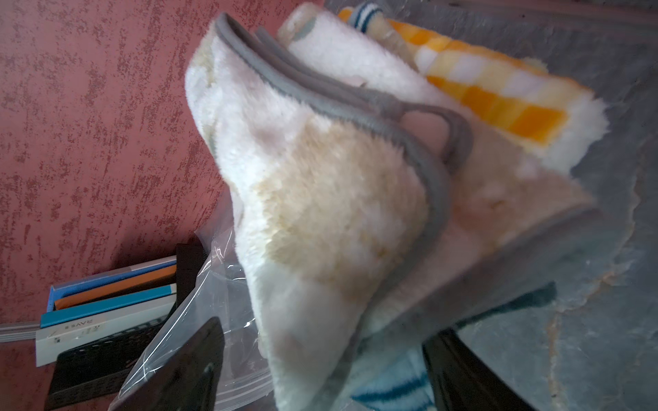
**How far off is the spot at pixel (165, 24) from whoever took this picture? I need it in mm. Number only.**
435

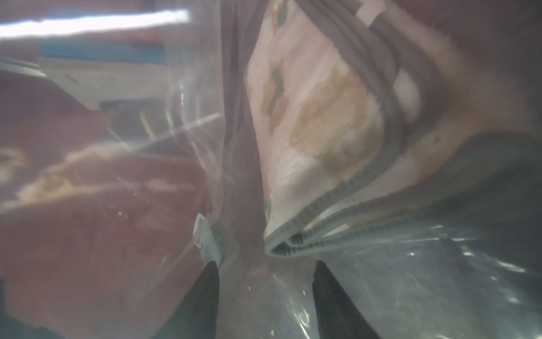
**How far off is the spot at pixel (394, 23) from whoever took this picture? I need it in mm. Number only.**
125

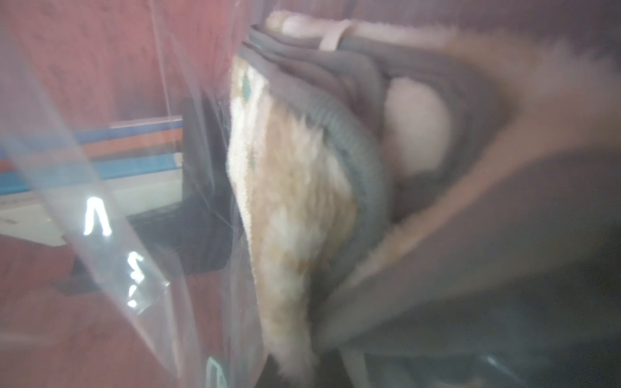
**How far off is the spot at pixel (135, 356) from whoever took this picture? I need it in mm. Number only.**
499

